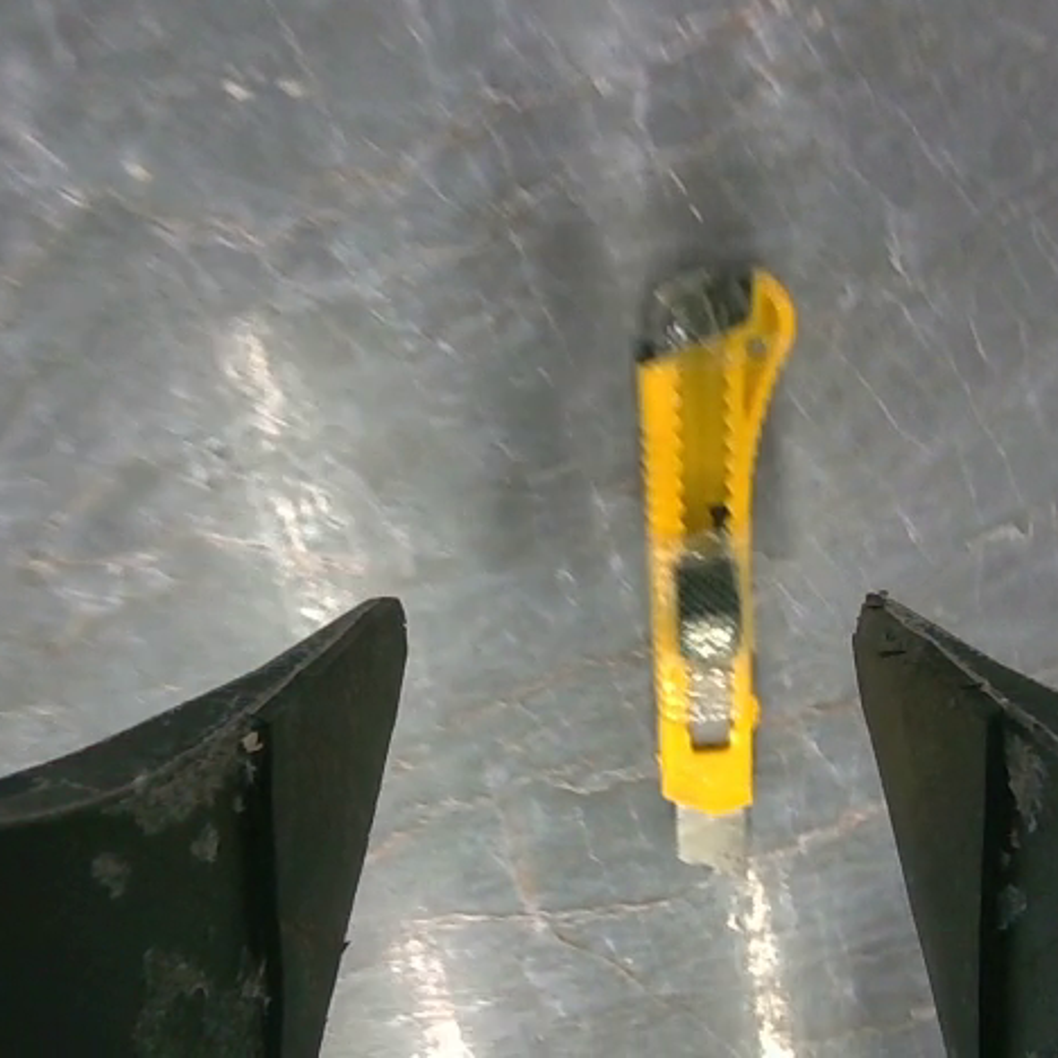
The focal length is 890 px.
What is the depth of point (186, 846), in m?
0.08
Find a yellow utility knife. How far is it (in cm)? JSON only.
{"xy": [717, 340], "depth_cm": 18.6}
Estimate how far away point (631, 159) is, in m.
0.18
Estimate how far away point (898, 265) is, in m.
0.19
